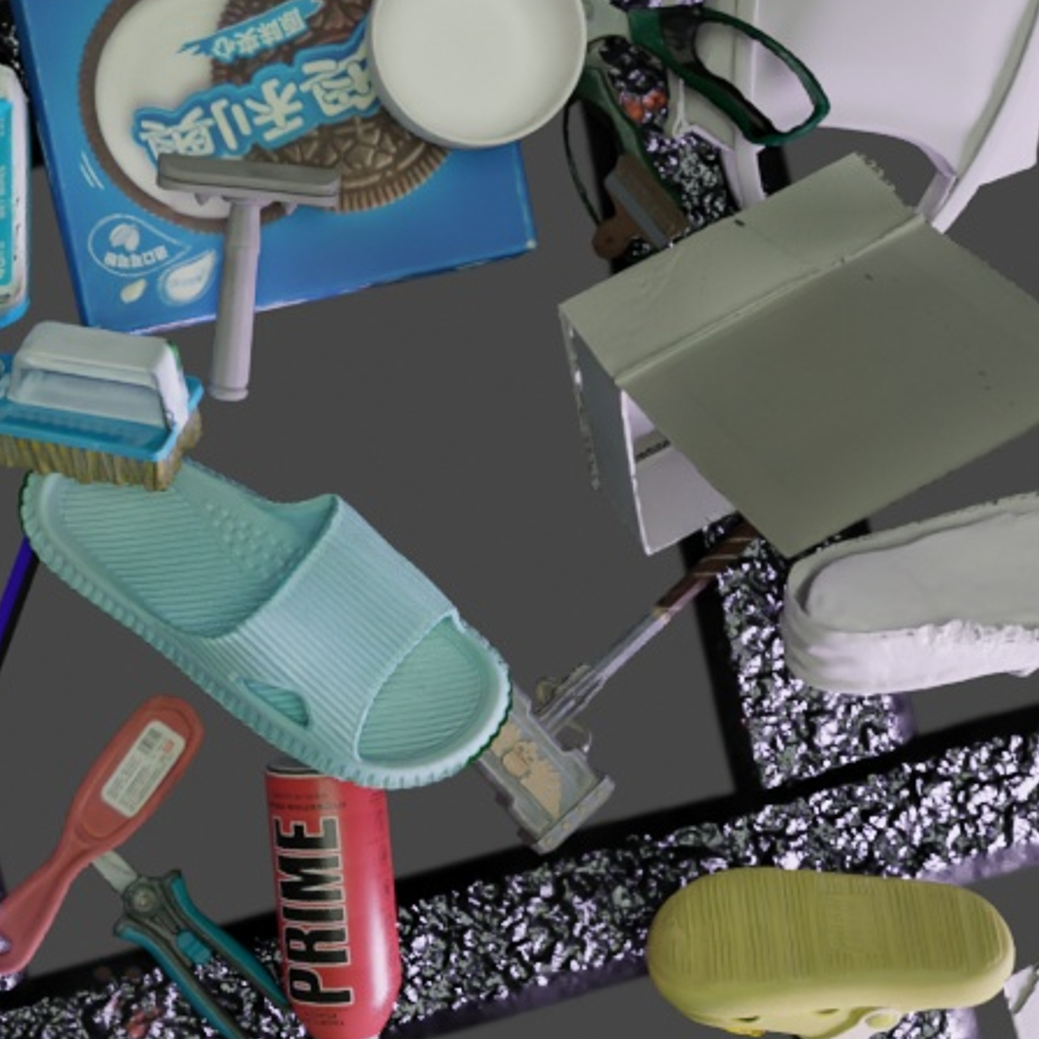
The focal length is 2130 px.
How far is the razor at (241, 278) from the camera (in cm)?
104.2
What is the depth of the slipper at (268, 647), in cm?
106.9
